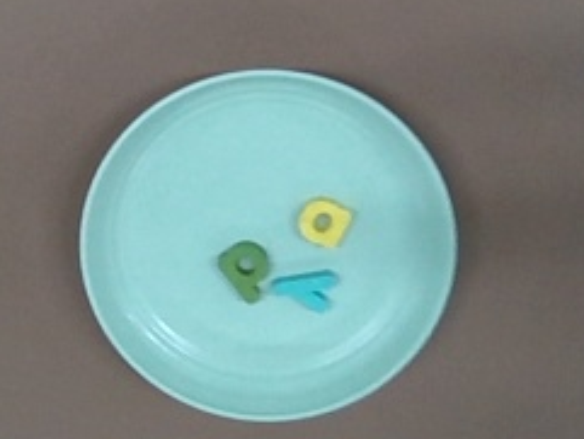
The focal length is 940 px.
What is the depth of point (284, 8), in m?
0.492
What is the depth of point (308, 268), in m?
0.523
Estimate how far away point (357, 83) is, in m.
0.499
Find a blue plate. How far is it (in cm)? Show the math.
Location: (294, 335)
Opposite edges: (81, 246), (456, 246)
Apparent size = 456 − 81 = 375 px
Physical size ≈ 19.9 cm
Depth = focal length × physical size / apparent size = 940 × 19.9 / 375 = 49.9 cm
